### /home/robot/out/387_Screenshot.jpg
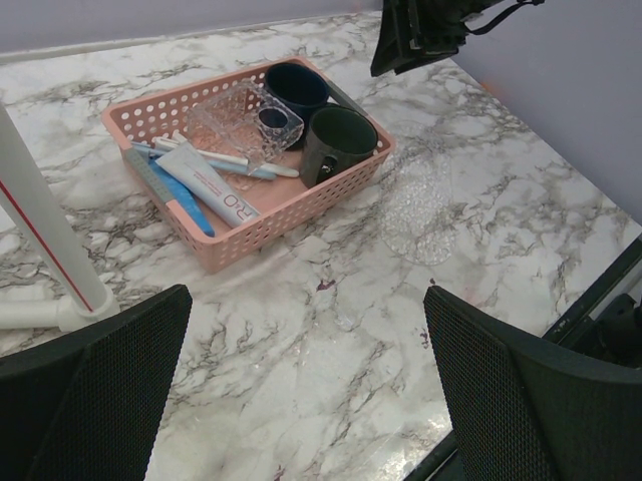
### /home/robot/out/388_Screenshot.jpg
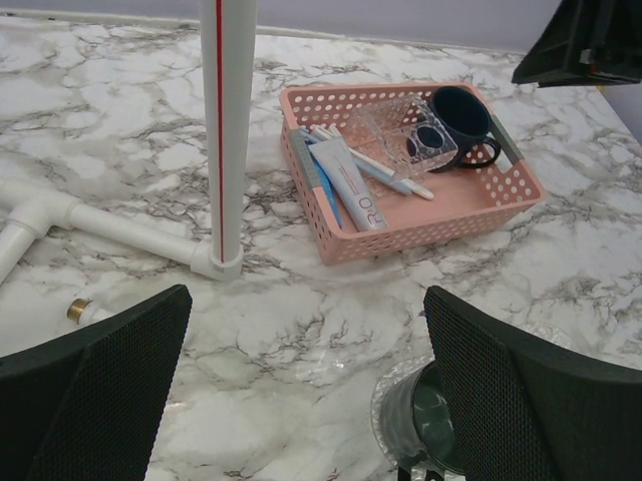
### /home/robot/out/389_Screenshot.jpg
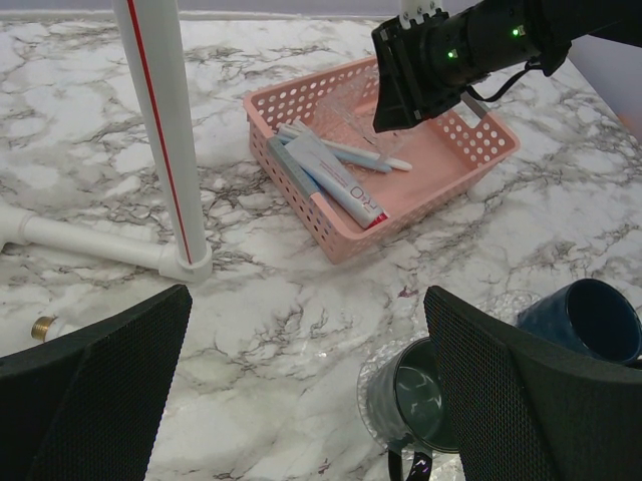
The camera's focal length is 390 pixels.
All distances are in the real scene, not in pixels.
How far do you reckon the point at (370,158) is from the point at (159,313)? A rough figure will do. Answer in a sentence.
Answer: The distance from the point at (370,158) to the point at (159,313) is 17 in.
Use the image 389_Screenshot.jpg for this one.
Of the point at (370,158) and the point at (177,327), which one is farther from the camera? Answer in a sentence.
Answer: Looking at the point at (177,327) and the point at (370,158), the one further back is the point at (370,158).
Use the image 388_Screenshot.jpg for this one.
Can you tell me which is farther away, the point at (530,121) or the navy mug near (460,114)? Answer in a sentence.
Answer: Of the two, the point at (530,121) and the navy mug near (460,114), the farther is the point at (530,121).
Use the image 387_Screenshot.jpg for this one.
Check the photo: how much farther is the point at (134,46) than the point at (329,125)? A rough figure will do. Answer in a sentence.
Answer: The depth gap between the point at (329,125) and the farther point at (134,46) is 4 in.
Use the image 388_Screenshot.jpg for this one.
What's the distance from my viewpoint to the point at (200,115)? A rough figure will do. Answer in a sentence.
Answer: The point at (200,115) is at a depth of 20 in.
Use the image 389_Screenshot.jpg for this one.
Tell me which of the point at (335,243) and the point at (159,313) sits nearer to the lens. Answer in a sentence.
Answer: Checking the point at (335,243) against the point at (159,313), the one with less depth is the point at (159,313).
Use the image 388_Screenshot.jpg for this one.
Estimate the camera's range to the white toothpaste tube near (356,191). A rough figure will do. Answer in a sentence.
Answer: The distance from the camera to the white toothpaste tube near (356,191) is 19 in.
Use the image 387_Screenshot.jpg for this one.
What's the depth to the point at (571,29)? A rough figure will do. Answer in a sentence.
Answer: From the lens, the point at (571,29) is about 27 in away.
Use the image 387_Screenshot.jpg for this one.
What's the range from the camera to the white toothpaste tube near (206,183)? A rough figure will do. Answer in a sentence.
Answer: The white toothpaste tube near (206,183) appears at a camera distance of 18 in.
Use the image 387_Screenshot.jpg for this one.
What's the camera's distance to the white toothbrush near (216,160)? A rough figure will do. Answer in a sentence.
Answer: The depth of the white toothbrush near (216,160) is 20 in.
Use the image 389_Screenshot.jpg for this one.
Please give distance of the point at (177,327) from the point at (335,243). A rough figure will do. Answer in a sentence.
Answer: The straight-line distance between the point at (177,327) and the point at (335,243) is 11 in.
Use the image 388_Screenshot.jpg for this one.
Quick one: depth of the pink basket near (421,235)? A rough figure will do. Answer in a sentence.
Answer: From the look of it, the pink basket near (421,235) is 18 in from the camera.
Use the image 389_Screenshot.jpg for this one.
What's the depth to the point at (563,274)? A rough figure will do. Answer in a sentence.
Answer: The distance from the camera to the point at (563,274) is 21 in.
